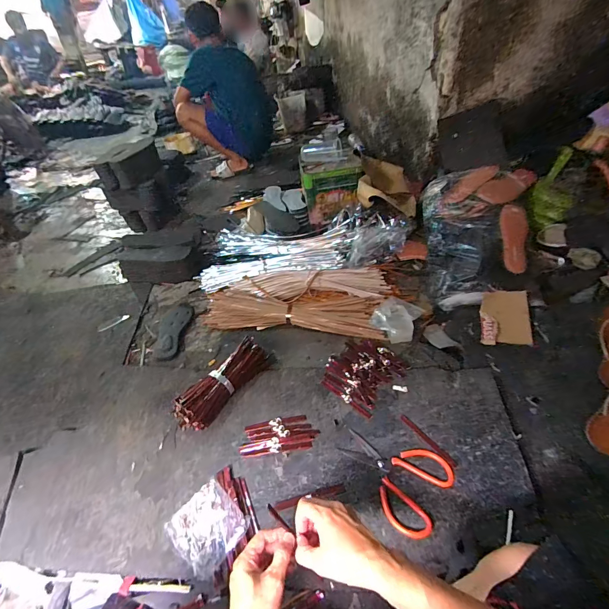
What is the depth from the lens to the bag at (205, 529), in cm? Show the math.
Edges: (180, 557), (235, 503)
Actual size parallel to the image plane ≈ 14.4 cm
Size in the image = √((235 − 180)² + (557 − 503)²) = 77 px
Focal length ≈ 340 px
Depth = focal length × actual size / size in the image = 340 × 14.4 / 77 = 63.6 cm
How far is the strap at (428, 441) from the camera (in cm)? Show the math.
Edges: (400, 416), (456, 466)
Actual size parallel to the image plane ≈ 15.6 cm
Size in the image = √((456 − 400)² + (466 − 416)²) = 75 px
Depth = focal length × actual size / size in the image = 340 × 15.6 / 75 = 70.7 cm
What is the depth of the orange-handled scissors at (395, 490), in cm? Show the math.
Edges: (348, 429), (455, 477)
Actual size parallel to the image plane ≈ 23.4 cm
Size in the image = √((455 − 348)² + (477 − 429)²) = 117 px
Depth = focal length × actual size / size in the image = 340 × 23.4 / 117 = 68.0 cm
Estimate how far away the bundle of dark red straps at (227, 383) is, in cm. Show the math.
Edges: (179, 425), (266, 350)
Actual size parallel to the image plane ≈ 28.0 cm
Size in the image = √((266 − 179)² + (425 − 350)²) = 115 px
Depth = focal length × actual size / size in the image = 340 × 28.0 / 115 = 82.8 cm
